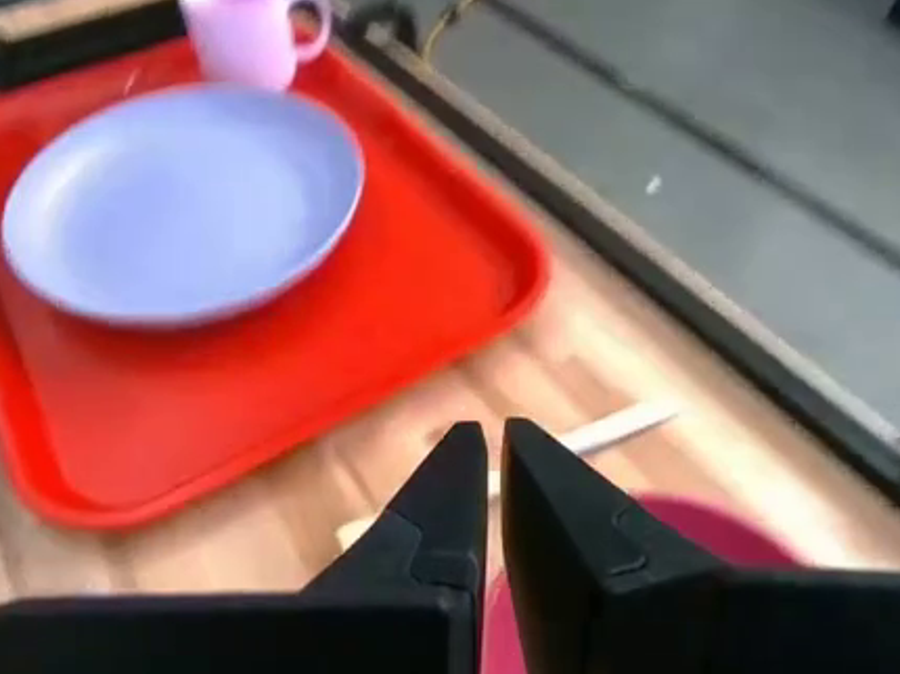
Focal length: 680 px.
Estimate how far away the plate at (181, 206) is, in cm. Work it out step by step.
Real size ≈ 25.1 cm
Edge pixels: (5, 206), (356, 206)
Size in the image = 356 - 5 = 351 px
Depth = focal length * real size / size in the image = 680 * 25.1 / 351 = 48.6 cm
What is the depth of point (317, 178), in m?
0.528
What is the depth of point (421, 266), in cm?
48.7
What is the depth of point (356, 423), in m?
0.406
